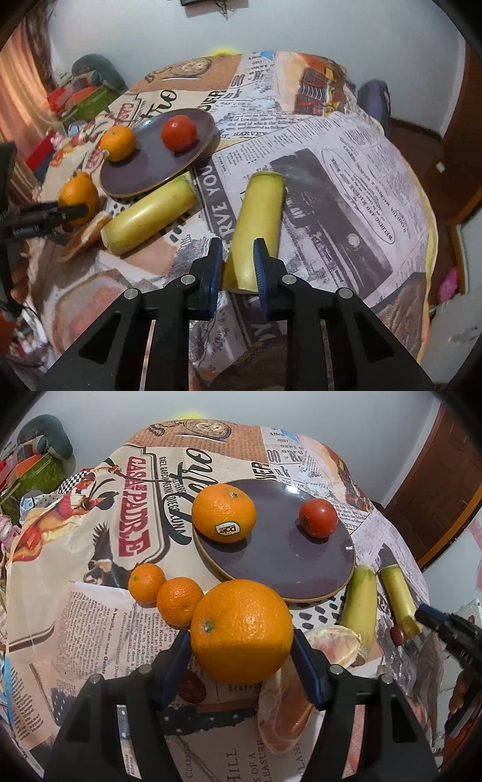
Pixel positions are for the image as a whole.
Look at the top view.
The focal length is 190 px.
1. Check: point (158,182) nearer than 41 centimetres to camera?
Yep.
